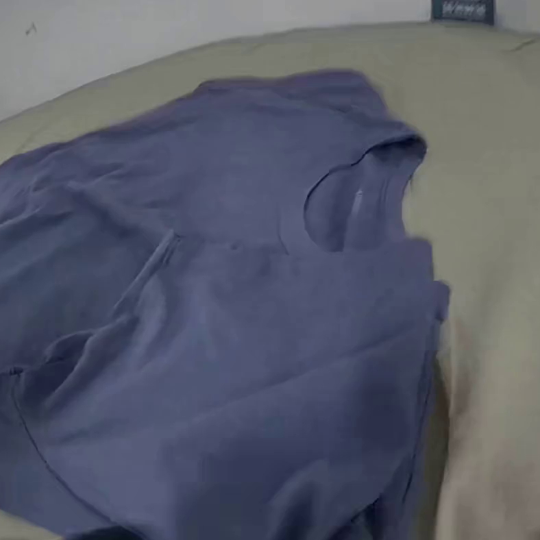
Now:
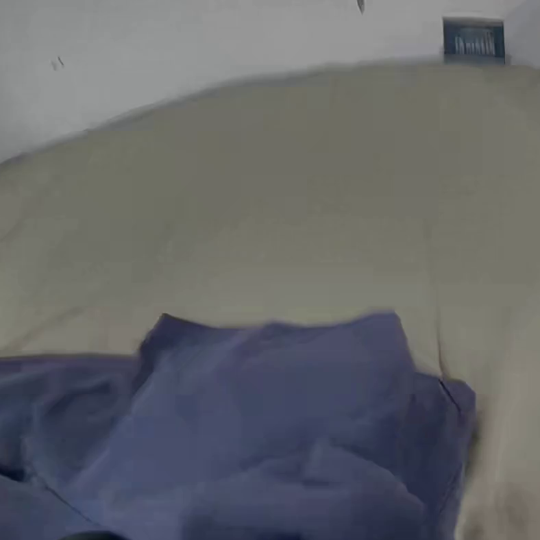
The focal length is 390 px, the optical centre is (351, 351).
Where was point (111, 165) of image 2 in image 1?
[83, 128]
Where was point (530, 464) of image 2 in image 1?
[527, 437]
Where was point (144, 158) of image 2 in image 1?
[117, 119]
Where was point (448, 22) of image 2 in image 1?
out of view
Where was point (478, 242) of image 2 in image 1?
[468, 196]
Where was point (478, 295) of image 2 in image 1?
[468, 250]
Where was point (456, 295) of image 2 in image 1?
[444, 250]
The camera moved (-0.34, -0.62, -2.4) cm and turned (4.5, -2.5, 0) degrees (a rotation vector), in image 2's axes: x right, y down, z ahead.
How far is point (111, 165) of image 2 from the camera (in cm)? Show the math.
In image 1: (83, 128)
Lens distortion: too large to triangulate
Depth ≈ 54.8 cm
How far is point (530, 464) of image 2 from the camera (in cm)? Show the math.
In image 1: (527, 437)
Lens distortion: too large to triangulate
Depth ≈ 18.4 cm
